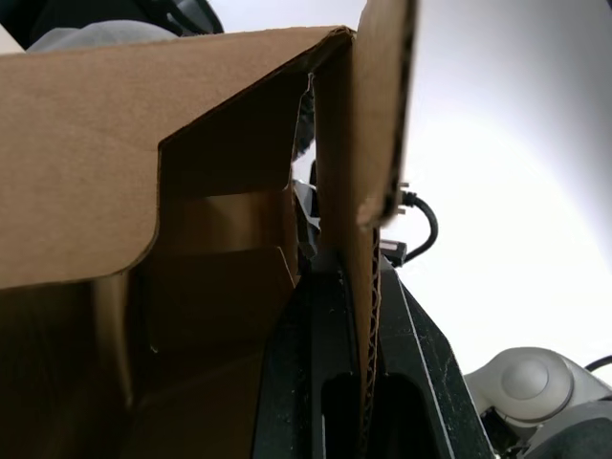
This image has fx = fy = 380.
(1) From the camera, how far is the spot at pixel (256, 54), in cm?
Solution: Close to 5.7 centimetres.
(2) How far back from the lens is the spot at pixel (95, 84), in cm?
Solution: I'd estimate 5.5 centimetres.
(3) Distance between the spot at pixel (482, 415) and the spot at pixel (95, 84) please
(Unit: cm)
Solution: Straight line: 35.0 centimetres.
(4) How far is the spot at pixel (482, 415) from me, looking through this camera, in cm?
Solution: 30.4 centimetres or so.
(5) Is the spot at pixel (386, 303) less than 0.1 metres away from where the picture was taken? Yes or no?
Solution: yes
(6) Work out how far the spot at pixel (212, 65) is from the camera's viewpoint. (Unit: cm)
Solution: Depth: 5.6 centimetres.
